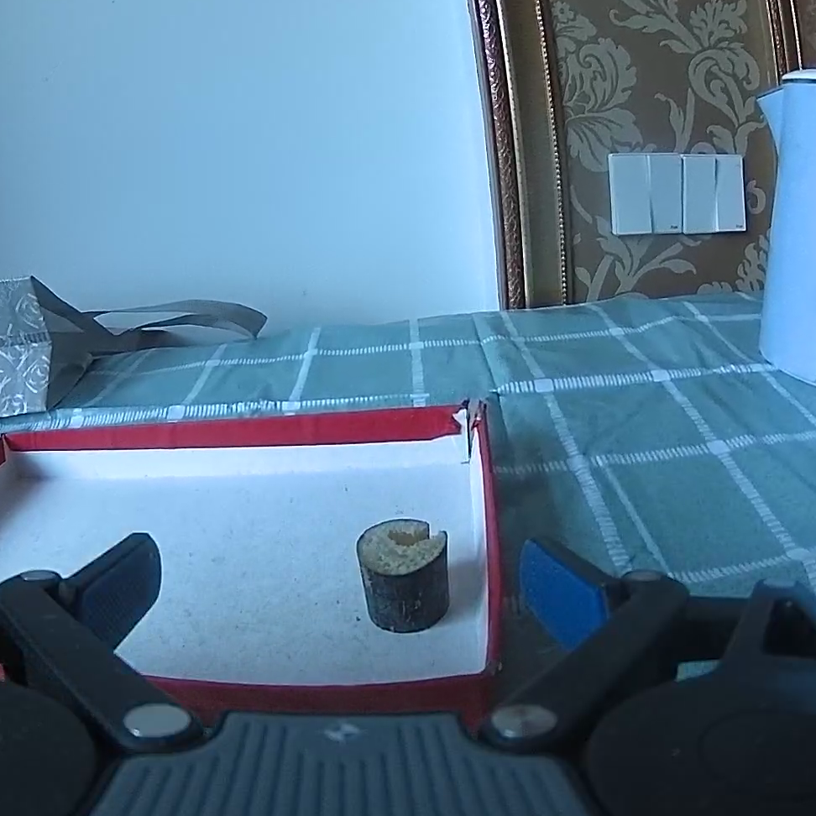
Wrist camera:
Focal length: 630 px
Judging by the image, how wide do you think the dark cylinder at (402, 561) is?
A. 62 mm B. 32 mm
B
